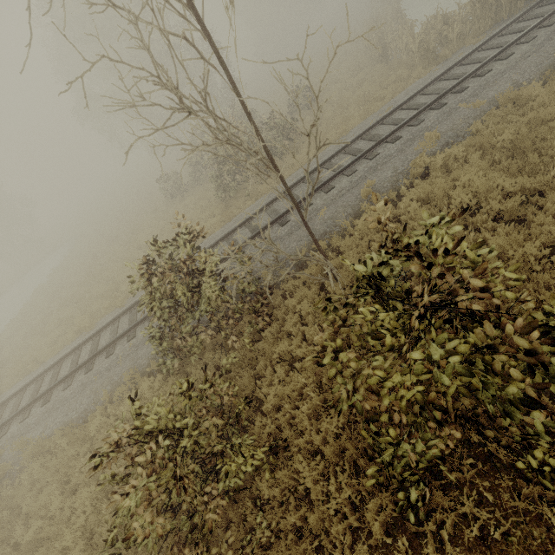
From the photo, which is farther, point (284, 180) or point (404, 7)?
point (404, 7)

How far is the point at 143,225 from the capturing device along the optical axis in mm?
20531

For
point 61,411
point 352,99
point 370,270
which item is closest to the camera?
point 370,270

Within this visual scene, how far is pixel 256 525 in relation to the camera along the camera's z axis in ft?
15.7

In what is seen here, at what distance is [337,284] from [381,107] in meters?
11.0

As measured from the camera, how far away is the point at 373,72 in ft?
57.8

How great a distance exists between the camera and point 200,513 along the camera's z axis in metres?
4.43

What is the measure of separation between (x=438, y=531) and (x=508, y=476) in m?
1.27

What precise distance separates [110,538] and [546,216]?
9.90 meters

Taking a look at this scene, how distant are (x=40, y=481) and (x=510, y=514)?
37.4 feet

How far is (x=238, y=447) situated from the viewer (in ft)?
14.9

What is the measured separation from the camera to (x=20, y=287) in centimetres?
3209

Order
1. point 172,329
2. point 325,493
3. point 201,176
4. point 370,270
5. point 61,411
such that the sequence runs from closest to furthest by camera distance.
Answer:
1. point 370,270
2. point 325,493
3. point 172,329
4. point 61,411
5. point 201,176

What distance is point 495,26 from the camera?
13102mm

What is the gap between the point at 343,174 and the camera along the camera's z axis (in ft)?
34.6

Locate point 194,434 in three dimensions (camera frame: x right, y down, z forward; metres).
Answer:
(-1.22, 2.30, 4.09)

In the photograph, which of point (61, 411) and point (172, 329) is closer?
point (172, 329)

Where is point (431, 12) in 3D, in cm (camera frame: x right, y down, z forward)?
(1279, -2202, 2306)

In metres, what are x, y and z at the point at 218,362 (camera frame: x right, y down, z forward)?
(-1.68, 2.40, 7.87)

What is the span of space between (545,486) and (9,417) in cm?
1538

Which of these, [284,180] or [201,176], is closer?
[284,180]
